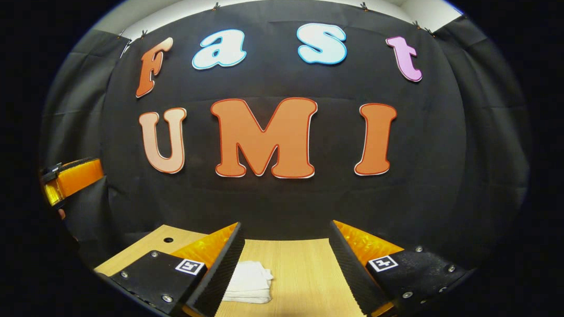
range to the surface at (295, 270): 51.2 cm.
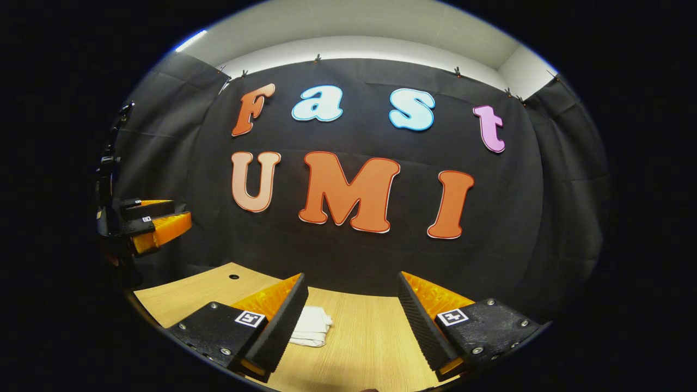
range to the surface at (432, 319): 7.0 cm.
